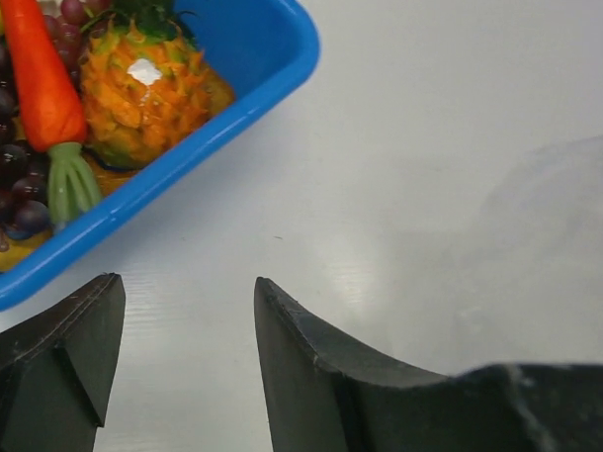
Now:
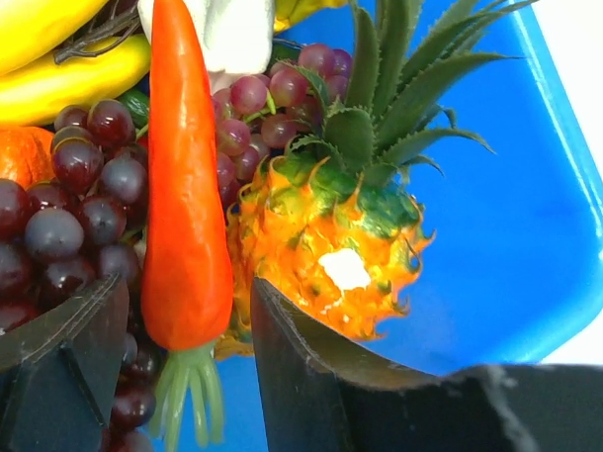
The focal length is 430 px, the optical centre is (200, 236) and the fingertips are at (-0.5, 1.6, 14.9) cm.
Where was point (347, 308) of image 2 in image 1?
[155, 97]
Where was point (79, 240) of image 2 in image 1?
out of view
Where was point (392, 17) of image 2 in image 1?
out of view
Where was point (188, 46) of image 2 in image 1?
out of view
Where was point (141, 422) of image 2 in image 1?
[36, 198]
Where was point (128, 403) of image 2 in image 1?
[24, 182]
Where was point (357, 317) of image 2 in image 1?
[165, 103]
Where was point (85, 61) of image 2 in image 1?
out of view
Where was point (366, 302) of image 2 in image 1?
[165, 90]
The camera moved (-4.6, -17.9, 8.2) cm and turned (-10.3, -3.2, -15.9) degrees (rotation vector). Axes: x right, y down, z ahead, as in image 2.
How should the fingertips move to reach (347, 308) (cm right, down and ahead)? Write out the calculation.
Same point in image 1: (155, 97)
Lens distortion: small
With the camera's turn undone = (155, 97) rotated by (10.3, 3.2, 15.9) degrees = (230, 2)
Parallax in y = 2 − 308 = -306 px
Pixels from centre = 2 − 236 = -234 px
Depth = (focal length × move down − pixels from centre × move ahead) ÷ parallax = (430 × (-17.9) − (-234) × 8.2) ÷ (-306) = (-7697 − (-1918.8)) ÷ (-306) = -5778.2 ÷ (-306) = 18.9 cm
Right of the camera = (x − centre x) × depth ÷ focal length = (347 − 200) × 18.9 ÷ 430 = 6.5 cm
Down from the camera = (y − centre y) × depth ÷ focal length = (308 − 236) × 18.9 ÷ 430 = 3.2 cm
Offset = (right, down, depth) − fingertips = (6.5, 3.2, 18.9) − (-0.5, 1.6, 14.9) = (7.0, 1.6, 4.0) cm
Is that point where the fingertips would close? no
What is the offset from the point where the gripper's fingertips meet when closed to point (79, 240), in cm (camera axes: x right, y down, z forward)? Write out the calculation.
Same point in image 1: out of view, so can't triangulate
Depth ≈ 15.5 cm
Right of the camera = (x − centre x) × depth ÷ focal length = (79 − 200) × 15.5 ÷ 430 = -4.4 cm
Down from the camera = (y − centre y) × depth ÷ focal length = (240 − 236) × 15.5 ÷ 430 = 0.1 cm
Offset = (right, down, depth) − fingertips = (-4.4, 0.1, 15.5) − (-0.5, 1.6, 14.9) = (-3.9, -1.5, 0.6) cm
Is that point where the fingertips would close? maybe
